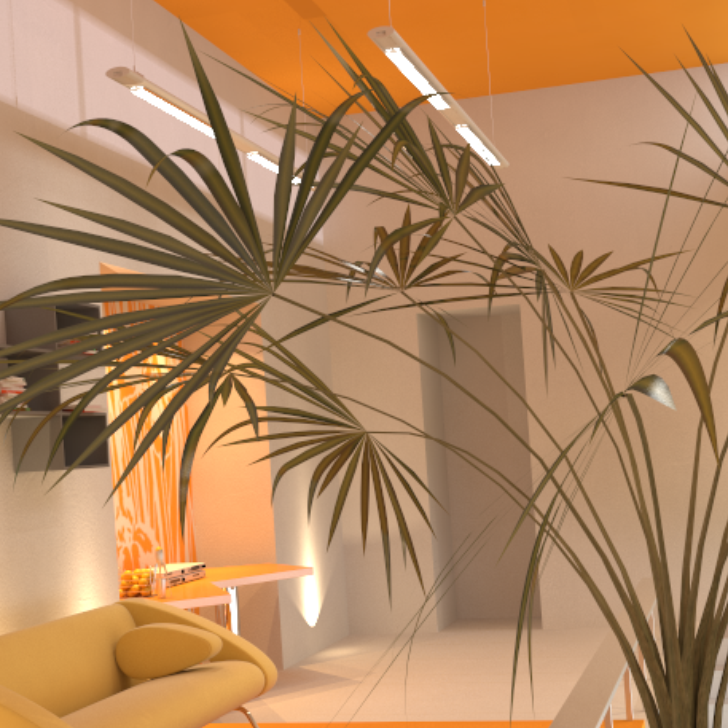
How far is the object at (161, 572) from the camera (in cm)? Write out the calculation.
Edges: (160, 546), (162, 598)
Physical span ~ 29.2 cm
Span in the image = sqrt((162 - 160)**2 + (598 - 546)**2) = 52 px
Focal length ~ 1410 px
Distance from the camera = focal length * physical span / span in the image = 1410 * 29.2 / 52 = 791.8 cm
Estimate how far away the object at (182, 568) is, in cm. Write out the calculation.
Edges: (163, 569), (205, 569)
Physical span ~ 26.9 cm
Span in the image = 205 - 163 = 42 px
Distance from the camera = focal length * physical span / span in the image = 1410 * 26.9 / 42 = 903.1 cm
